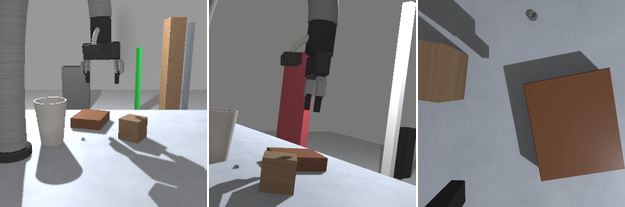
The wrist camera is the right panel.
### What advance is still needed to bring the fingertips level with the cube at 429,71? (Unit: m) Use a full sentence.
Along where the gripper points, the separation between its tips and the cube at 429,71 is 0.081 metres.

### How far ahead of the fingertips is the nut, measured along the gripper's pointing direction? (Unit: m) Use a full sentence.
The along-axis distance from the fingertips to the nut works out to 0.135 metres.

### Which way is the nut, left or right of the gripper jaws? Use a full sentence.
The side of the gripper that the nut is on is the left.

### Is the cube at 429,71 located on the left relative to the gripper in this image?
Yes.

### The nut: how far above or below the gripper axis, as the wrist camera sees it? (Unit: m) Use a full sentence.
To bring the jaws onto the nut vertically in the wrist view, the gripper should travel 0.148 metres up.

